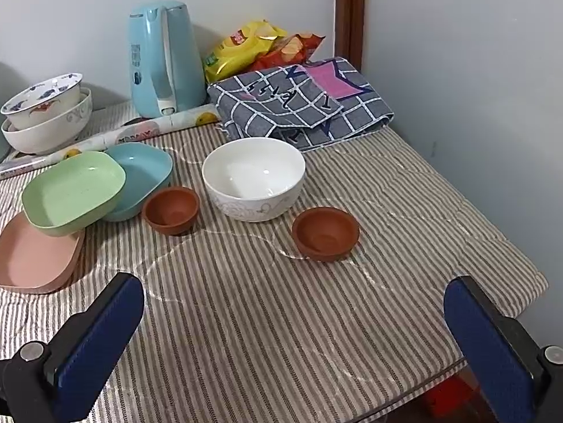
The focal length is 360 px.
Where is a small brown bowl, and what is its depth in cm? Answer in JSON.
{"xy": [323, 233], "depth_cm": 39.4}
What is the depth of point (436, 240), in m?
0.40
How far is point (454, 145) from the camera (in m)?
0.62
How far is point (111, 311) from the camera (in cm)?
8.5
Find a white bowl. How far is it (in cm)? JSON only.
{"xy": [253, 179], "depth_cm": 45.6}
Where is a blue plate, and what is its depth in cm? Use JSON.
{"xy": [148, 166], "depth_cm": 49.4}
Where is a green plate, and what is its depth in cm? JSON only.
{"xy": [81, 189], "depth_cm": 41.9}
